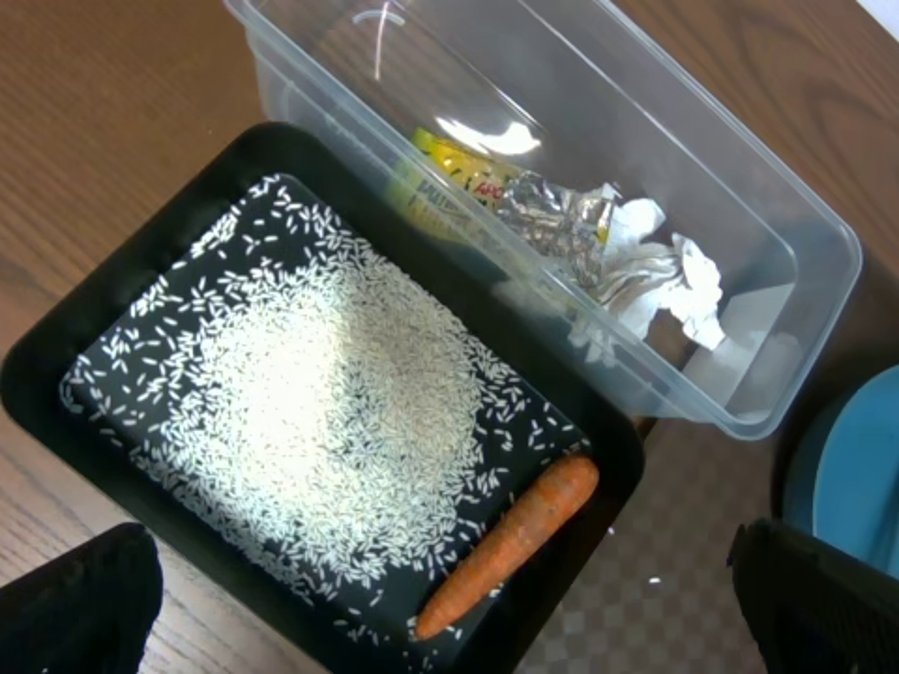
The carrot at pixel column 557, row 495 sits 24.0 cm from the gripper's fingertips.
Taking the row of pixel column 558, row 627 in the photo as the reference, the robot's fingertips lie above it.
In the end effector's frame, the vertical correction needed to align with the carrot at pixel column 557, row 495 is 14.4 cm down.
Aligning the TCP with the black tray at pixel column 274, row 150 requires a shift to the left.
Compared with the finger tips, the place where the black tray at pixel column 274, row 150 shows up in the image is higher.
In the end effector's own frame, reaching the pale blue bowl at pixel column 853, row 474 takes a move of 27.0 cm to the right, 18.3 cm down and 24.6 cm forward.
